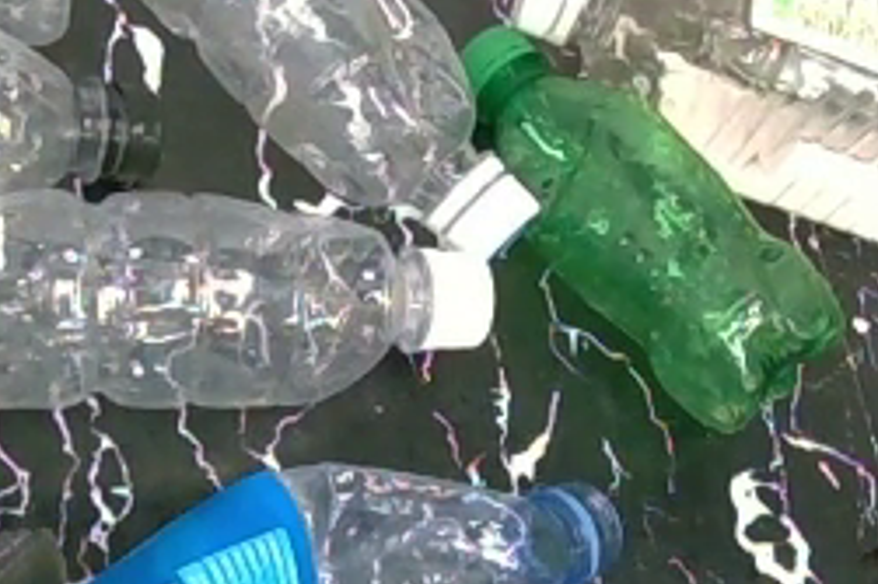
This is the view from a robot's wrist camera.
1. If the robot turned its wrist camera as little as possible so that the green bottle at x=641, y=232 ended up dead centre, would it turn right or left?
right
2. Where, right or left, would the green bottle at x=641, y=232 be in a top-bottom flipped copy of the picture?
right
